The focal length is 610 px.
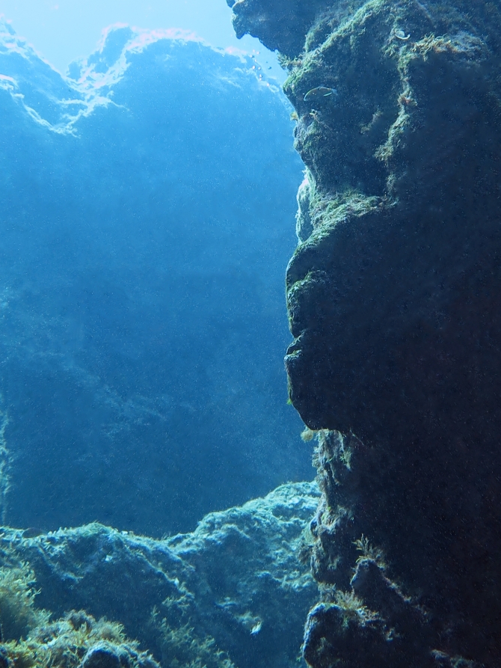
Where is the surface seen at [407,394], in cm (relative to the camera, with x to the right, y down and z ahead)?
(154, 53, 602)

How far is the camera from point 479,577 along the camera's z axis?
5.70 metres

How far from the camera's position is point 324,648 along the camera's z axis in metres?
6.23

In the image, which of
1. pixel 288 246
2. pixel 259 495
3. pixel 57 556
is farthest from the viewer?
pixel 288 246

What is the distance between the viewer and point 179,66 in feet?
72.6

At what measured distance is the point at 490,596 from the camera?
5.62 m

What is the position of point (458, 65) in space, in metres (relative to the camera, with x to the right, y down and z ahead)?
(2.11, -2.74, 5.74)

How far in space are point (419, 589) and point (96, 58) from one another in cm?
2829

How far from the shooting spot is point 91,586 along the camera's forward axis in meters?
10.6

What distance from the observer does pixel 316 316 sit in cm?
609

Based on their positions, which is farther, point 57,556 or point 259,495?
point 259,495

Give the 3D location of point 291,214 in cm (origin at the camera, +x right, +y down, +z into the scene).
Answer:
(153, -448, 2166)

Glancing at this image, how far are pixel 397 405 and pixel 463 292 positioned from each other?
1.27m

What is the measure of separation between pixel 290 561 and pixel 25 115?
53.0ft

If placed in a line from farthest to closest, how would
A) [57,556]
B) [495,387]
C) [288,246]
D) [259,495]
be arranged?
1. [288,246]
2. [259,495]
3. [57,556]
4. [495,387]

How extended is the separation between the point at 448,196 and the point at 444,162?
34 cm

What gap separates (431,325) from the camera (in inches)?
232

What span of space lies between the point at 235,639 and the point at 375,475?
613 cm

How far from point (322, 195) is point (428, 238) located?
163 cm

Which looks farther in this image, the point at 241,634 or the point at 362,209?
the point at 241,634

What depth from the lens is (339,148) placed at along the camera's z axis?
6.95 m

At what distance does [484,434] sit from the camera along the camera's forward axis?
5.79 meters
